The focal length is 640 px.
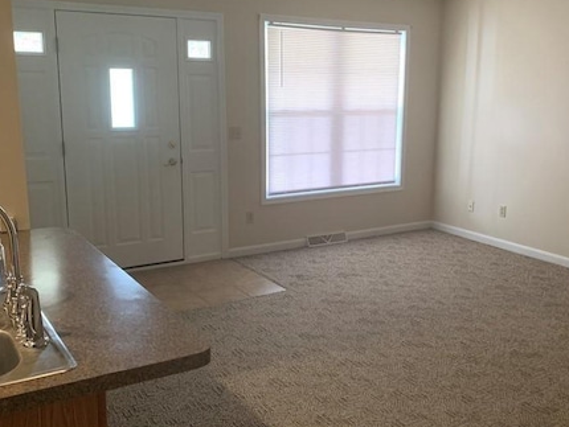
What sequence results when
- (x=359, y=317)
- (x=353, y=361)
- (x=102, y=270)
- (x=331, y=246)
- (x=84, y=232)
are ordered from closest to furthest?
(x=102, y=270), (x=353, y=361), (x=359, y=317), (x=84, y=232), (x=331, y=246)

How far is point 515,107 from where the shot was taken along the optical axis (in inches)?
230

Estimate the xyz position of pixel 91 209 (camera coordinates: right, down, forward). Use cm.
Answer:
(-151, -3, 515)

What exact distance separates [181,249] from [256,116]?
1336mm

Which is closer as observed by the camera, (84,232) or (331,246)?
(84,232)

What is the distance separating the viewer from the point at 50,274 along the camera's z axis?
2.29 m

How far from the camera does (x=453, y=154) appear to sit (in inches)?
262

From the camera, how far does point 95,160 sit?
5124 millimetres

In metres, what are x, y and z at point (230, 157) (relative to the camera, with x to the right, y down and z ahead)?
(-0.47, -0.49, 5.69)

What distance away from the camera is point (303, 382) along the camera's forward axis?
337 cm

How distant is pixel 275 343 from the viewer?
3.90 metres

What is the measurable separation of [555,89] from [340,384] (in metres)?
3.55

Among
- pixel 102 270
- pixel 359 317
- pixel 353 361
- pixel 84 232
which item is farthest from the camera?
pixel 84 232

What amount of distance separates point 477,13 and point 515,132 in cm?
125

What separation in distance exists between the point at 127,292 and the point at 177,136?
11.4 feet

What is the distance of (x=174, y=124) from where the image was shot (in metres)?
5.38

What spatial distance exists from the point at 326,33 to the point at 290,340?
325 cm

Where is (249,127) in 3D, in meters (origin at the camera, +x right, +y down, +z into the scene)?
(-0.31, -0.76, 5.72)

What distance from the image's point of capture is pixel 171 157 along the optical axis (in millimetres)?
5432

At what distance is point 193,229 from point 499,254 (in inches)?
112

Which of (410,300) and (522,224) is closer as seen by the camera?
(410,300)

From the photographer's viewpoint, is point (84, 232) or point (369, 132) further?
point (369, 132)

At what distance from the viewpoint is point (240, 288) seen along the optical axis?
494 cm
